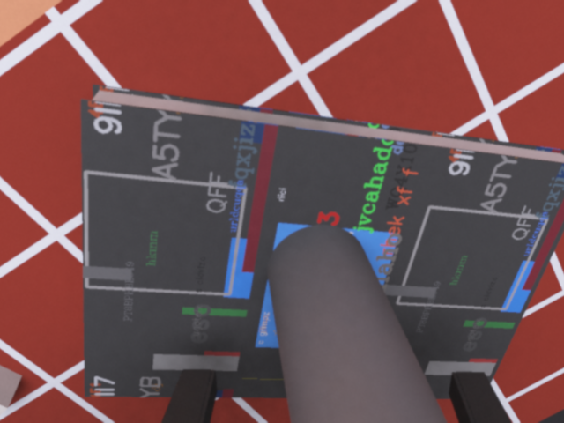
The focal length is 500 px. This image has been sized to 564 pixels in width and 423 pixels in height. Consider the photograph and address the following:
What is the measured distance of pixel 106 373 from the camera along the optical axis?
202 millimetres

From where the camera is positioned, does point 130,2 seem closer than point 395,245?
Yes

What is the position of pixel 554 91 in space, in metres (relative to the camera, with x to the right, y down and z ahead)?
(0.104, -0.046, 0.186)

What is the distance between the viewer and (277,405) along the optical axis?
0.249 m

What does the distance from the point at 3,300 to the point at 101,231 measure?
6.3 cm

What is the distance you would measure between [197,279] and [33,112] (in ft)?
0.257

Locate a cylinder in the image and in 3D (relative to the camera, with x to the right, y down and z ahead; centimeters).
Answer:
[342,336], at (1.6, 3.3, 13.0)

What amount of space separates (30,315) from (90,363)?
0.033 meters

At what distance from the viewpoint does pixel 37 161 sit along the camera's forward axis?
0.580 ft

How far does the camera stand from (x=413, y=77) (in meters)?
0.177

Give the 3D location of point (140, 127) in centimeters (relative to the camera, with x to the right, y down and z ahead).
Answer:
(-4.3, -2.6, 15.7)

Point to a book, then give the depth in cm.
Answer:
[270, 178], 17.0 cm

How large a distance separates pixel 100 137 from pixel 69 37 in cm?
3.3

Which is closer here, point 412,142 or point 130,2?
point 130,2

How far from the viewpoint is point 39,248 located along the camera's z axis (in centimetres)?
19.3

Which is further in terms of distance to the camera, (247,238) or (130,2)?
(247,238)

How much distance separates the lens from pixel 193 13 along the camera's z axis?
160mm

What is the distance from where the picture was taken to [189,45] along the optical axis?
0.164 meters

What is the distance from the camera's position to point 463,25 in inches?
6.72
